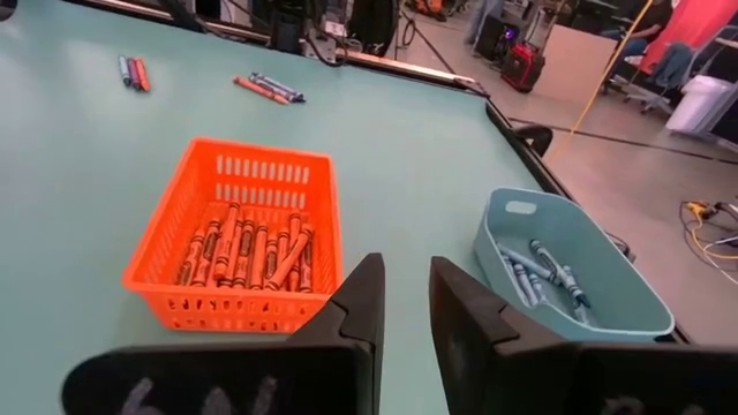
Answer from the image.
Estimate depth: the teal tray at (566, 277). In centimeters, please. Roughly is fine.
33
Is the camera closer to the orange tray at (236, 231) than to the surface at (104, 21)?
yes
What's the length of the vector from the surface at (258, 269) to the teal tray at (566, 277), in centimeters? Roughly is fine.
26
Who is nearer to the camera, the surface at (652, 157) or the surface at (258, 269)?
surface at (258, 269)
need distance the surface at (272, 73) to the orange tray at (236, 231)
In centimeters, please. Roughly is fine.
36
